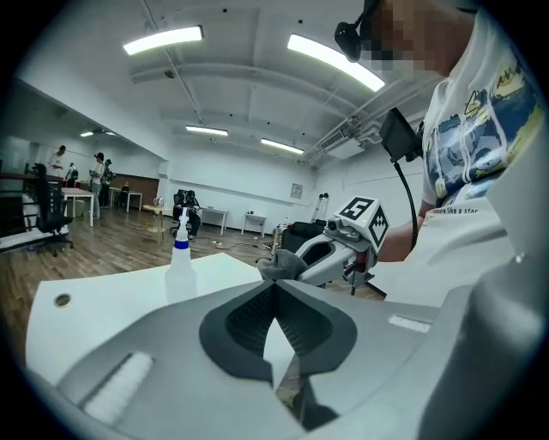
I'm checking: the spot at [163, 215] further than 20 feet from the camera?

No.

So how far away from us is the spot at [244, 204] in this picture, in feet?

14.8

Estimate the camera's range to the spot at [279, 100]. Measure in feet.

7.3

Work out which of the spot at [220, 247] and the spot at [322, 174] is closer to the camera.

spot at [220, 247]

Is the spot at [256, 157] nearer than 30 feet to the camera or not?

Yes.

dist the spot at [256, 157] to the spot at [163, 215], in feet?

13.4

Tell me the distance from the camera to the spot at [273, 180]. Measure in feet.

15.0

